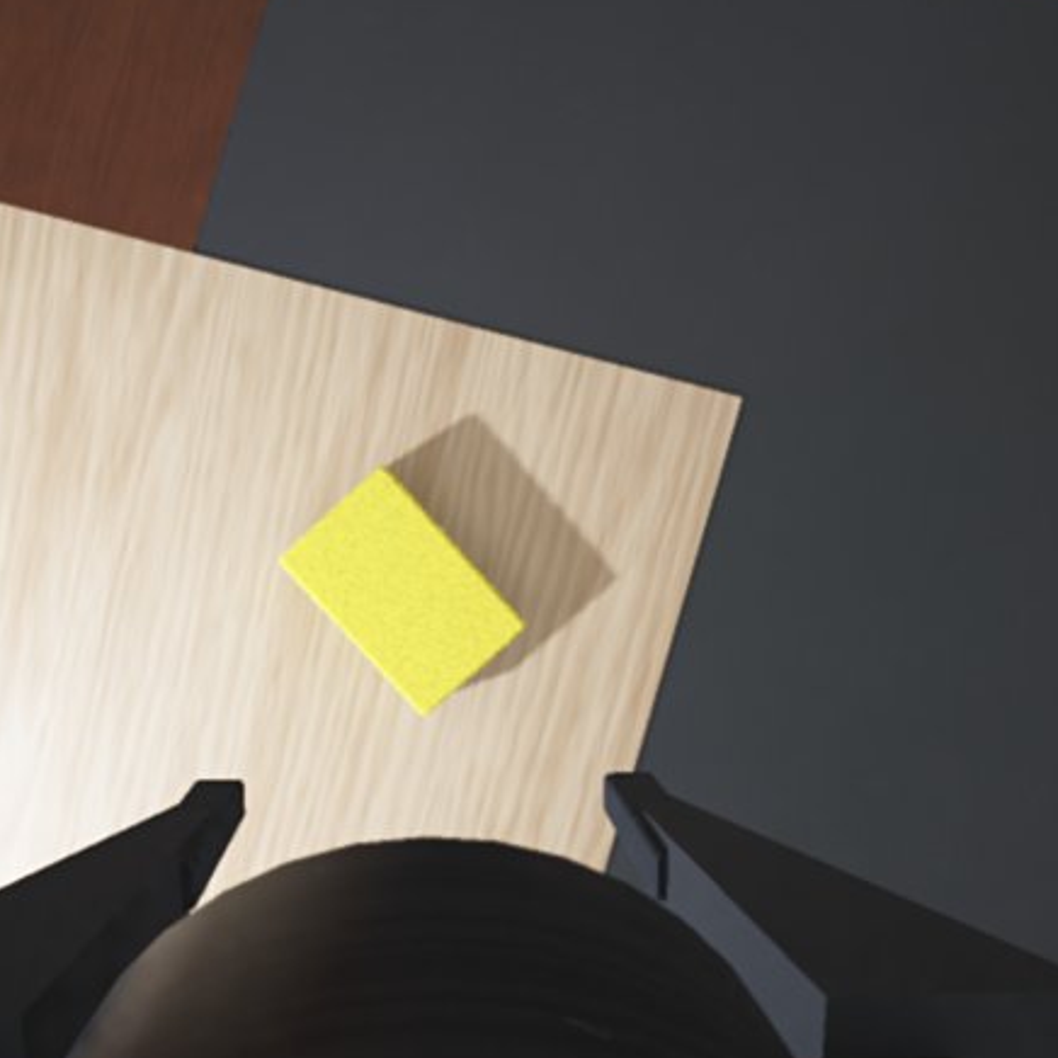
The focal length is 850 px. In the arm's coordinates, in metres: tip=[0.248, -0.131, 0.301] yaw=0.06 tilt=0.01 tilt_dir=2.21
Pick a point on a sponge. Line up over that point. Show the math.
Sponge: at (404, 590)
Where the gripper would land: (424, 597)
Gap right in the image ≈ -0.010 m
Gap up in the image ≈ 0.004 m
Image right, in the arm's axes = (cos(yaw), sin(yaw)) = (cos(0.06), sin(0.06)) = (0.998, 0.060)
Image up, in the arm's axes = (-sin(yaw), cos(yaw)) = (-0.060, 0.998)
Move = gap right × image right + gap up × image up = -0.010 × (0.998, 0.060) + 0.004 × (-0.060, 0.998) = (-0.010, 0.003) m
Target = tip + move = (0.248, -0.131) + (-0.010, 0.003) = (0.238, -0.128) m
Length of the move = √((-0.010)² + 0.003²) = 0.010 m
Lined up before the move (within 0.02 m)? 0.010 < 0.02, so yes
